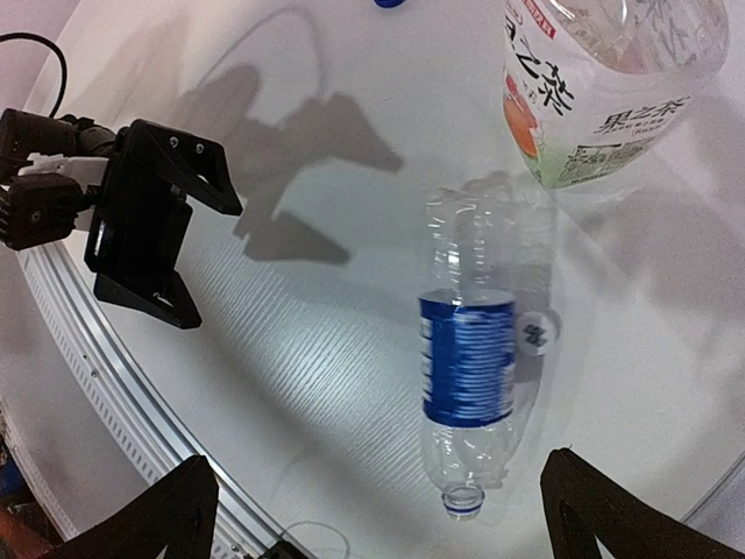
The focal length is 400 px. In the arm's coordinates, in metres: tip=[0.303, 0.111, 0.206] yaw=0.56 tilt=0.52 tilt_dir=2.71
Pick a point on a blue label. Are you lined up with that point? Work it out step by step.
Blue label: pixel (467, 340)
Going straight down, the gripper lands at: (448, 365)
Gap right in the picture ≈ 0.010 m
Gap up in the picture ≈ 0.015 m
Picture right, in the arm's axes = (cos(yaw), sin(yaw)) = (cos(0.56), sin(0.56)) = (0.847, 0.531)
Picture up, in the arm's axes = (-sin(yaw), cos(yaw)) = (-0.531, 0.847)
Move = gap right × picture right + gap up × picture up = 0.010 × (0.847, 0.531) + 0.015 × (-0.531, 0.847) = (0.001, 0.018) m
Target = tip + move = (0.303, 0.111) + (0.001, 0.018) = (0.304, 0.129) m
Distance to move = √(0.001² + 0.018²) = 0.018 m
Lined up (within 0.02 m)? 0.018 < 0.02, so yes
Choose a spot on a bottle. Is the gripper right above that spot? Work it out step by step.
Bottle: pixel (467, 303)
Going straight down, the gripper lands at: (448, 365)
Gap right in the picture ≈ 0.011 m
Gap up in the picture ≈ 0.036 m
Picture right, in the arm's axes = (cos(yaw), sin(yaw)) = (cos(0.56), sin(0.56)) = (0.847, 0.531)
Picture up, in the arm's axes = (-sin(yaw), cos(yaw)) = (-0.531, 0.847)
Move = gap right × picture right + gap up × picture up = 0.011 × (0.847, 0.531) + 0.036 × (-0.531, 0.847) = (-0.010, 0.036) m
Target = tip + move = (0.303, 0.111) + (-0.010, 0.036) = (0.293, 0.147) m
Distance to move = √((-0.010)² + 0.036²) = 0.037 m
Lined up (within 0.02 m)? 0.037 ≥ 0.02, so no
